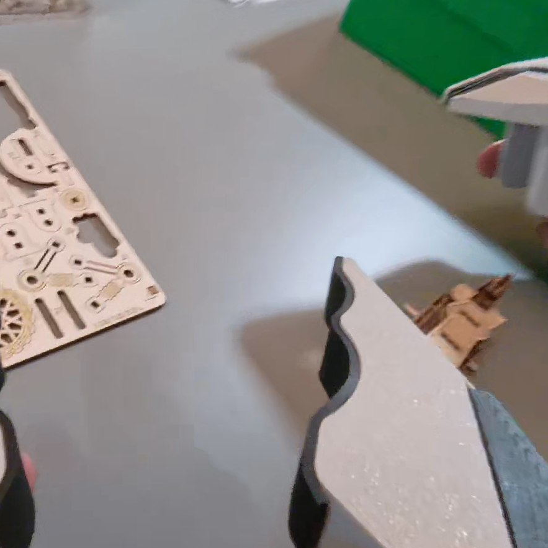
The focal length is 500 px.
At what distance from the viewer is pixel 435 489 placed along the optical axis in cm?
7.6

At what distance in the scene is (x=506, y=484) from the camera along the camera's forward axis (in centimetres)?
7.9

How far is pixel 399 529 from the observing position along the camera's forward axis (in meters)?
0.069

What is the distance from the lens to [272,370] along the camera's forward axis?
21.3 centimetres

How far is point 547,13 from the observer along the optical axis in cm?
38.6

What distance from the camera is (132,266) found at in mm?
212

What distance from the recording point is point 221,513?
0.165 m

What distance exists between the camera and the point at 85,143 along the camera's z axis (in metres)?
0.251

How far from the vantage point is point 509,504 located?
75 millimetres
